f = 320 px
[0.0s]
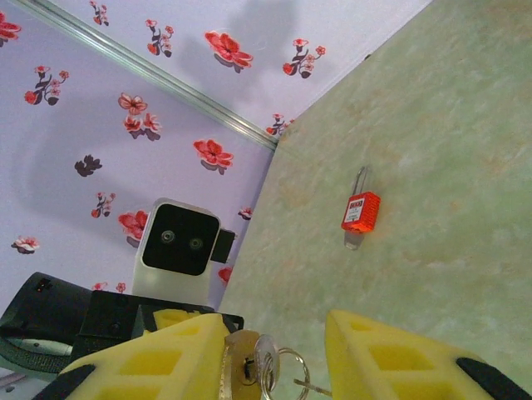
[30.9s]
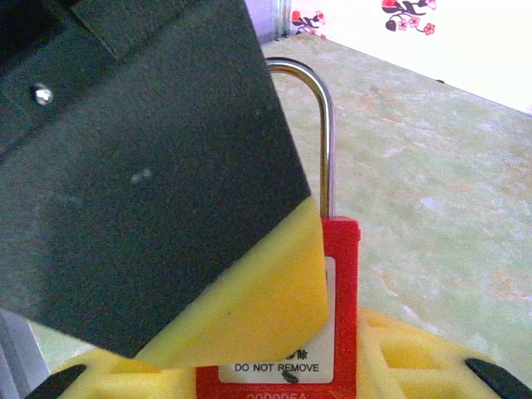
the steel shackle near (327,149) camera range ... 88 mm
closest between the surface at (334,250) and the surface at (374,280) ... the surface at (334,250)
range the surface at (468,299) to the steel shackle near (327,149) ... 294 mm
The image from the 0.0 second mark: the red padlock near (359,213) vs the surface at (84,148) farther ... the surface at (84,148)
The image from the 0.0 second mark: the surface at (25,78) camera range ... 739 mm
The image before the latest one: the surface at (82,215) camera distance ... 728 mm
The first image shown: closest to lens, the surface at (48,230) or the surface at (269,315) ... the surface at (269,315)
